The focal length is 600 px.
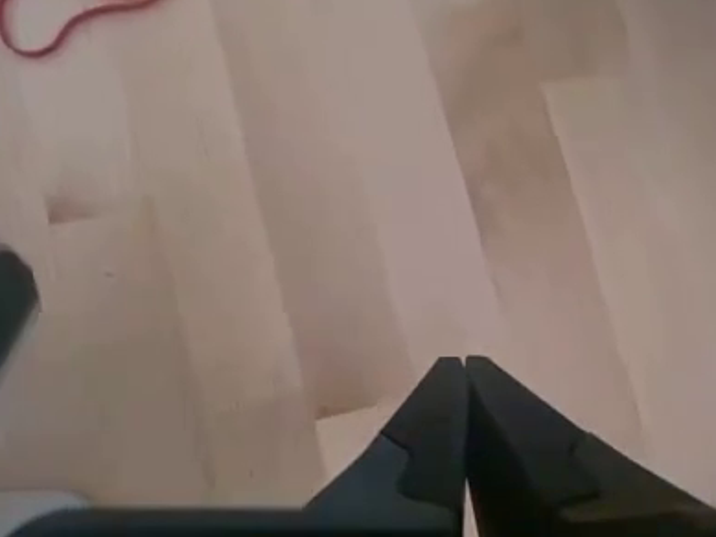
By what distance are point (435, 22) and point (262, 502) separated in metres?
0.235

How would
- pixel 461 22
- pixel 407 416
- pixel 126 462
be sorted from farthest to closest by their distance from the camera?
pixel 461 22 > pixel 126 462 > pixel 407 416

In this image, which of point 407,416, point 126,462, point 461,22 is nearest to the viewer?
point 407,416

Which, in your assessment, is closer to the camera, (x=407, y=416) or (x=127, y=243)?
(x=407, y=416)

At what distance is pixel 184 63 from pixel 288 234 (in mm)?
95

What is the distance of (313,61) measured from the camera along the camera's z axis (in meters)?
0.285

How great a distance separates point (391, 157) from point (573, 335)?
0.117 m

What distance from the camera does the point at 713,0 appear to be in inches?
11.23

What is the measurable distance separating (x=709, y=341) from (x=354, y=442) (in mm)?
169

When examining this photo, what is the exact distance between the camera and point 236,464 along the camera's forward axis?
10.36 inches

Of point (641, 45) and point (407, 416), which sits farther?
point (641, 45)

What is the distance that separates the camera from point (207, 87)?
284mm

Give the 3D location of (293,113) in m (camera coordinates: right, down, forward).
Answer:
(-0.030, -0.072, 0.282)

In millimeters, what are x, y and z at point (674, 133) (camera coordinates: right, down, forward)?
(150, -64, 278)

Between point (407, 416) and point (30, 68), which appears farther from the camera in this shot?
point (30, 68)

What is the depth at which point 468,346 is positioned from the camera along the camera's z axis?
0.268m

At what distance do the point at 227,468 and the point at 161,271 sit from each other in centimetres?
9.2

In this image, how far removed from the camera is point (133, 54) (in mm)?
287

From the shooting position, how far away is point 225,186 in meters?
0.279

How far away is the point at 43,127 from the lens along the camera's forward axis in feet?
0.930

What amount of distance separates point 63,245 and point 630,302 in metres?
0.259

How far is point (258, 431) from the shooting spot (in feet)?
0.868

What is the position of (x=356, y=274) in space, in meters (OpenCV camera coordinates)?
(-0.001, 0.003, 0.272)
